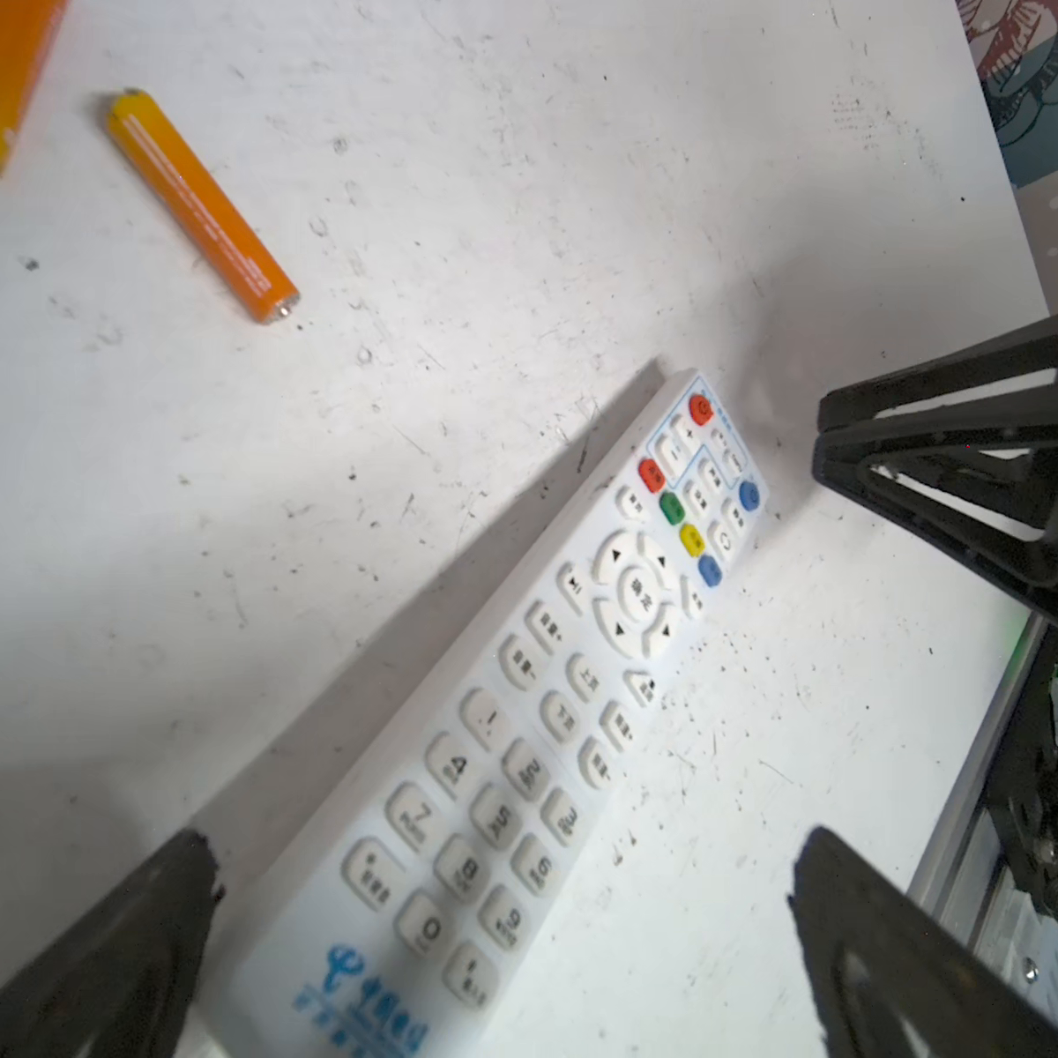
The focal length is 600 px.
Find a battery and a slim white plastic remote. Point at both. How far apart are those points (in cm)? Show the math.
Battery: at (137, 122), depth ≈ 11.0 cm
Slim white plastic remote: at (366, 957), depth ≈ 10.3 cm
Offset across the image ≈ 14.6 cm
Depth offset = 11.0 − 10.3 = 0.7 cm
Distance = √(offset across the image² + depth offset²) = √(14.6² + 0.7²) = 14.6 cm
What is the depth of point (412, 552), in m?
0.139
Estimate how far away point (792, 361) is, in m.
0.240
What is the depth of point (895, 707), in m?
0.249
